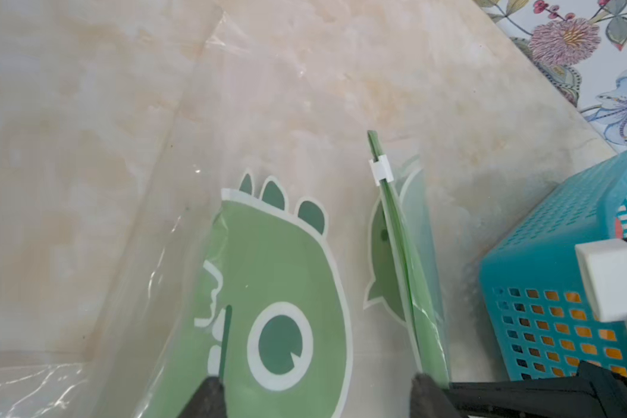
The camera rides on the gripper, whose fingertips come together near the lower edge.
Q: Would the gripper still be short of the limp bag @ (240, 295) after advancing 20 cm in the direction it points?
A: no
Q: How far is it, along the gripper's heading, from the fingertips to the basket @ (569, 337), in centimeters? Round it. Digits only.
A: 12
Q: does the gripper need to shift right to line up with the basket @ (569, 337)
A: yes
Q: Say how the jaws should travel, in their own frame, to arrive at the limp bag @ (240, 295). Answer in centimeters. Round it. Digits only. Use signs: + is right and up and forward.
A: [-4, -6, 10]
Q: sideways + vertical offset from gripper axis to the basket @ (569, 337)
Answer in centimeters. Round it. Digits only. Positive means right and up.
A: [16, -12]
